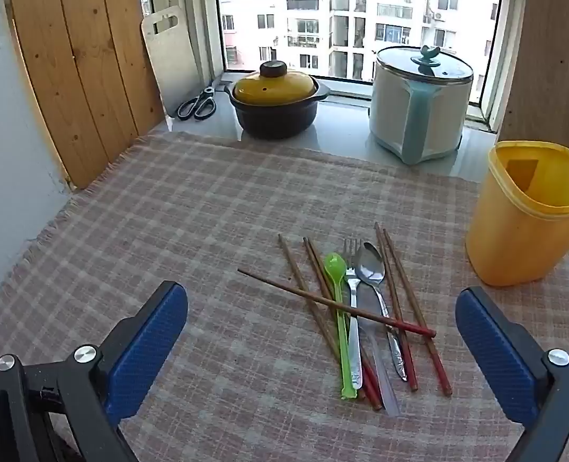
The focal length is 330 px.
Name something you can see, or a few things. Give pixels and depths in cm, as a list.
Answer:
- wooden cutting board (173, 66): 62.7 cm
- yellow-lidded black clay pot (275, 105): 50.5 cm

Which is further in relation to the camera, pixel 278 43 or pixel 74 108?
pixel 278 43

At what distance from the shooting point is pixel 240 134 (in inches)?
23.44

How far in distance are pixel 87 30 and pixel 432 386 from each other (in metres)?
0.694

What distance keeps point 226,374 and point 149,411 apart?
0.092m

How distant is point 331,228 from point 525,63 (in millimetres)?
444

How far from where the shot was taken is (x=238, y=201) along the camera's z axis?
46.4 centimetres

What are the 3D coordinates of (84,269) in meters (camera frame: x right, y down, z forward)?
(-0.280, 0.060, 0.394)

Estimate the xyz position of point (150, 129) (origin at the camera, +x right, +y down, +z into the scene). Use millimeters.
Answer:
(-293, -209, 637)

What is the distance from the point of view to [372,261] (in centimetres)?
36.4

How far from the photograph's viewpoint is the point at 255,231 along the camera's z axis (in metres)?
0.423

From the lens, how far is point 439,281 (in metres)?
0.347

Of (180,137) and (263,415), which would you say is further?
(180,137)

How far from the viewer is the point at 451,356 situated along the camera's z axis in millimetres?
284

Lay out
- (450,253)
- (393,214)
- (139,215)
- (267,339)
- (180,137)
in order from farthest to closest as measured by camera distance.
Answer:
(180,137) → (139,215) → (393,214) → (450,253) → (267,339)

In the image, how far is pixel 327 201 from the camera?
45.1cm

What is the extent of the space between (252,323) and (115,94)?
48.6cm

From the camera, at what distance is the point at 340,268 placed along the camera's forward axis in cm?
36.1
